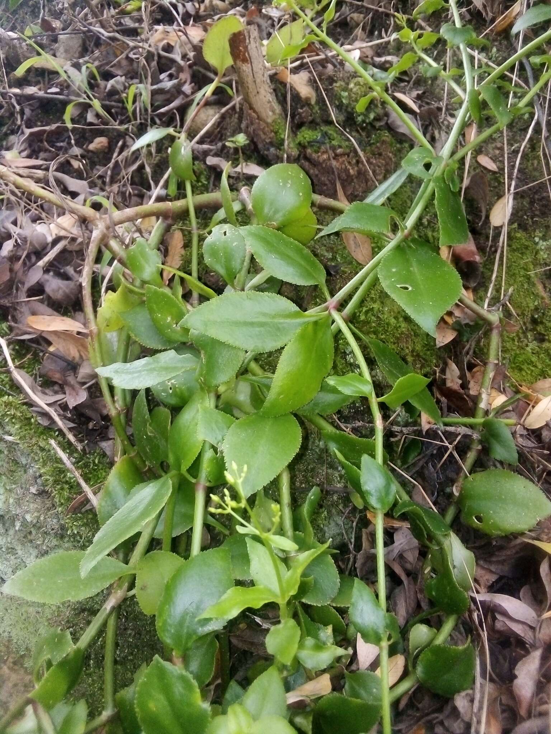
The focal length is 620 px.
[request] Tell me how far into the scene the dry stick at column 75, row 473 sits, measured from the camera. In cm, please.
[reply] 35.7
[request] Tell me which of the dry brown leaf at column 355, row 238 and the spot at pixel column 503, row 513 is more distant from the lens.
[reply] dry brown leaf at column 355, row 238
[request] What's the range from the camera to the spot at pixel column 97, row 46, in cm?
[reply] 55.3
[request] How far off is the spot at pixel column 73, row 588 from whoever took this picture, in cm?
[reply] 29.2
